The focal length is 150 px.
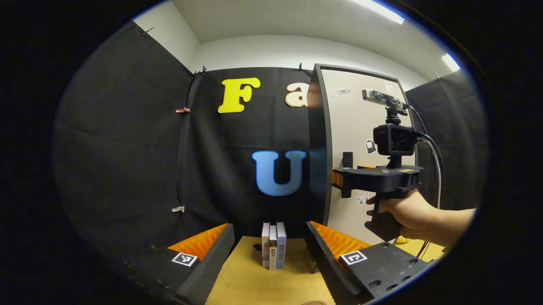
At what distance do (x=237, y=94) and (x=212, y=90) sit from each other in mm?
192

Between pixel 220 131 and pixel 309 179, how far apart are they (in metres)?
0.641

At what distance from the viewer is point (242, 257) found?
0.563 metres

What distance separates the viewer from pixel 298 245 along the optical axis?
2.299 feet

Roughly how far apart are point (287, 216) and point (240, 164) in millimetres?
471

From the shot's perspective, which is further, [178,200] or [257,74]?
[257,74]

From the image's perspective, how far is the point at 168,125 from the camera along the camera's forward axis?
706 millimetres

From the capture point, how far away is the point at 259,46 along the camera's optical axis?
38.23 inches

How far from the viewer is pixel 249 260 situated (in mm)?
540

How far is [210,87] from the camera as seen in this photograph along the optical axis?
89.3cm

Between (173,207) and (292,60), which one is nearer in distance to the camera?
(173,207)

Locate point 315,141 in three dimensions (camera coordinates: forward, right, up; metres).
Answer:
(0.576, 0.181, 0.051)

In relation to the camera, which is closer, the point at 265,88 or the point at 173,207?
the point at 173,207

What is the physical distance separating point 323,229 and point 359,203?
365mm

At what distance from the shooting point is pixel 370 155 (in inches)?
15.03

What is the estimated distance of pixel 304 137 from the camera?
873 mm

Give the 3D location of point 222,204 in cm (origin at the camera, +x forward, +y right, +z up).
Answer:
(84.3, -31.5, -37.8)
